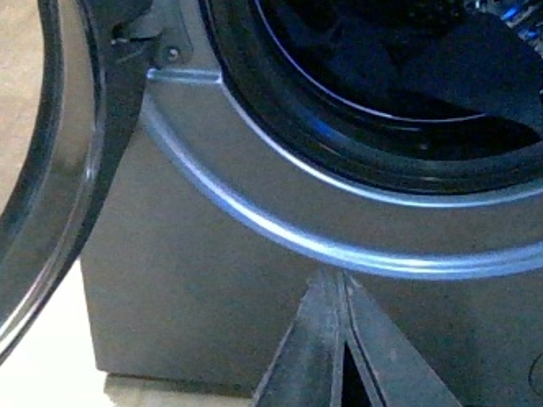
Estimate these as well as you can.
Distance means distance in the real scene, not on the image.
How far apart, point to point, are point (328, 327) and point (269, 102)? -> Point (328, 327) and point (269, 102) sit about 44.7 cm from each other.
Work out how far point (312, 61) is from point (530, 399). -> The real-world distance between point (312, 61) and point (530, 399) is approximately 41.8 cm.
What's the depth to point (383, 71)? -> Measured from the camera, point (383, 71) is 58.0 cm away.
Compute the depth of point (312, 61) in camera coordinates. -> The camera's distance to point (312, 61) comes out to 56.0 cm.
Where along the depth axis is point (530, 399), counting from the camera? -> The depth of point (530, 399) is 68.6 cm.
